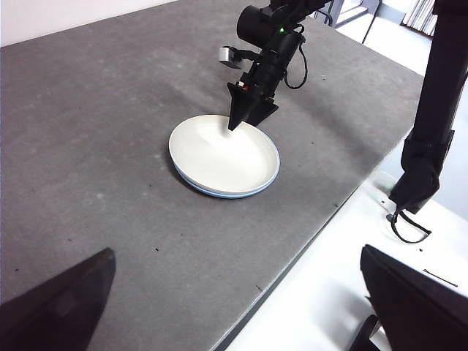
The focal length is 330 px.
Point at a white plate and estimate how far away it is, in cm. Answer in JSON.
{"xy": [228, 162], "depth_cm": 61.8}
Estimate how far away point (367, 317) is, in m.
0.483
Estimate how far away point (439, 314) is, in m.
0.080
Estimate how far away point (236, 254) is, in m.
0.508
